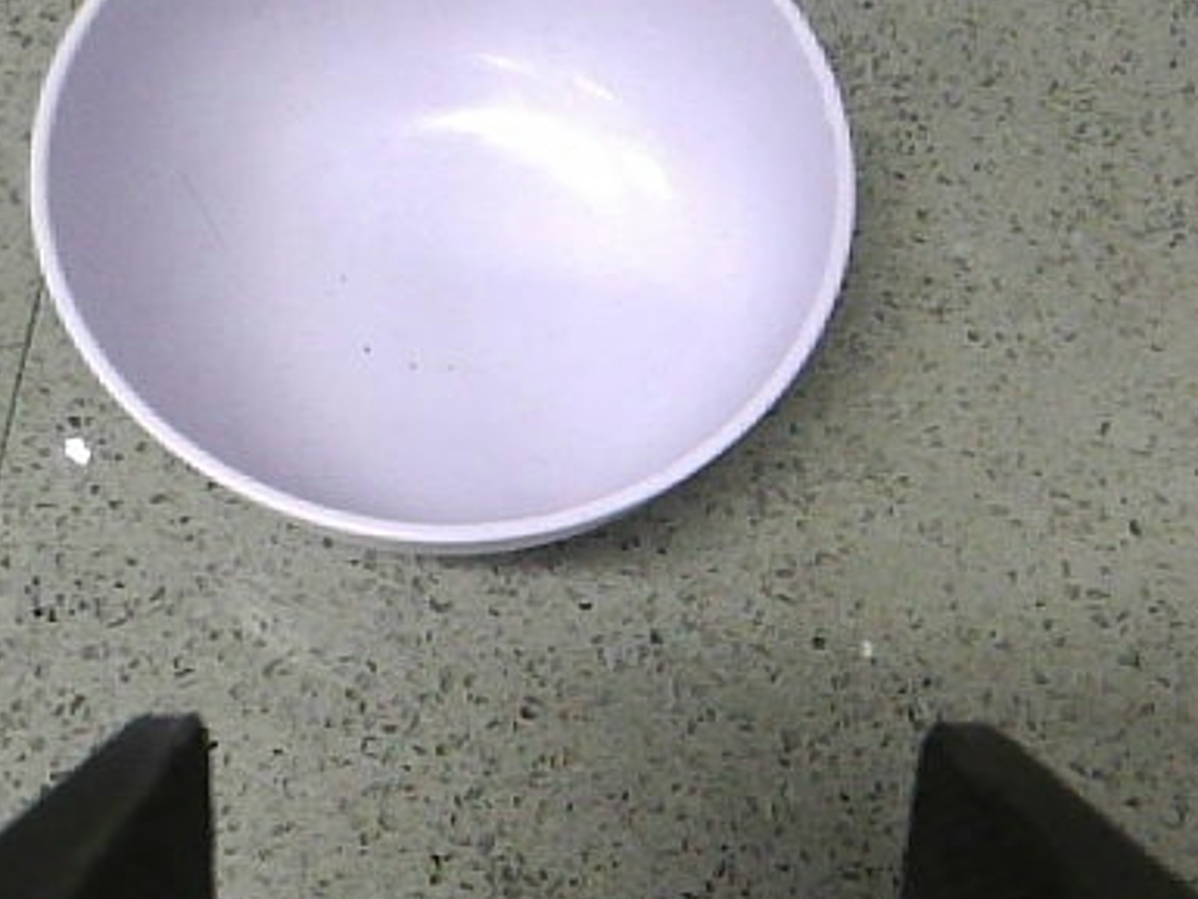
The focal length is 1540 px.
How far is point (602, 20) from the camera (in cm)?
29.2
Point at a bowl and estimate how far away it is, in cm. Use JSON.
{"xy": [443, 172], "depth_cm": 30.2}
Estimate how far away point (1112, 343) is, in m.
0.314
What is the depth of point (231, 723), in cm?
27.2
